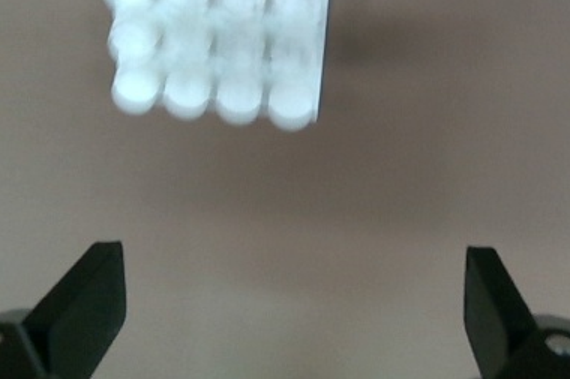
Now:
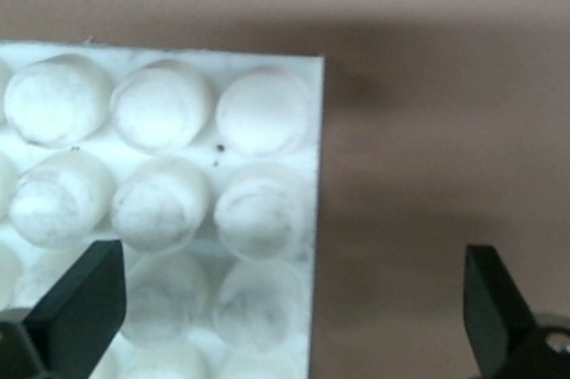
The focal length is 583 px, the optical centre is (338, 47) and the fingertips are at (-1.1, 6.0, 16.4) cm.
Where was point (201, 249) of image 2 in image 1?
[264, 20]
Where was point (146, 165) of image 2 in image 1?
out of view
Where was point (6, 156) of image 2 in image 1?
out of view
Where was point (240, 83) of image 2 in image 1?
out of view
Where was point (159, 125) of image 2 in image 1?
out of view
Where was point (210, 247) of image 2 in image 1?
[269, 19]
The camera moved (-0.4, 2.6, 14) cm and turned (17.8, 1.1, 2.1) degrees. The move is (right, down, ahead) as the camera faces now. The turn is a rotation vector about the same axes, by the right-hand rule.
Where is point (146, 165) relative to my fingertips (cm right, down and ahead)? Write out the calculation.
Same point in image 1: out of view, so can't triangulate
Depth by eye ≈ 17.0 cm
Right of the camera = (x - centre x) * depth / focal length = (146 - 338) * 17.0 / 583 = -5.6 cm
Down from the camera = (y - centre y) * depth / focal length = (165 - 47) * 17.0 / 583 = 3.4 cm
From the fingertips = (right, down, depth) - fingertips = (-5.6, 3.4, 17.0) - (-1.1, 6.0, 16.4) = (-4.5, -2.6, 0.6) cm
Would closing now pinch that exact spot? no
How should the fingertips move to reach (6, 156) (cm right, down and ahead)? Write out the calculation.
Same point in image 1: out of view, so can't triangulate
Depth by eye ≈ 17.5 cm
Right of the camera = (x - centre x) * depth / focal length = (6 - 338) * 17.5 / 583 = -10.0 cm
Down from the camera = (y - centre y) * depth / focal length = (156 - 47) * 17.5 / 583 = 3.3 cm
From the fingertips = (right, down, depth) - fingertips = (-10.0, 3.3, 17.5) - (-1.1, 6.0, 16.4) = (-8.9, -2.7, 1.1) cm
Would closing now pinch that exact spot? no
